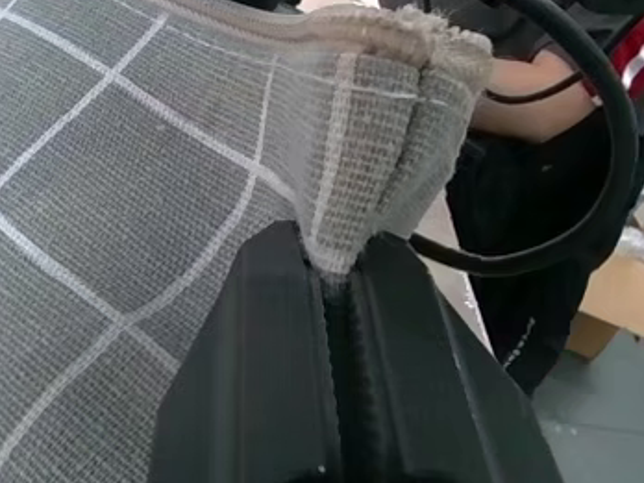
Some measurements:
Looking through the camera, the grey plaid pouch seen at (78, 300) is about 122 millimeters away.
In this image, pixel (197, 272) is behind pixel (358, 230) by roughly 34 millimeters.
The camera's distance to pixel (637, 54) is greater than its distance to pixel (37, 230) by 777 millimeters.
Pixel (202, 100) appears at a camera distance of 128 millimeters.
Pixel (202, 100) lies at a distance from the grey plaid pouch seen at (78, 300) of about 41 millimeters.
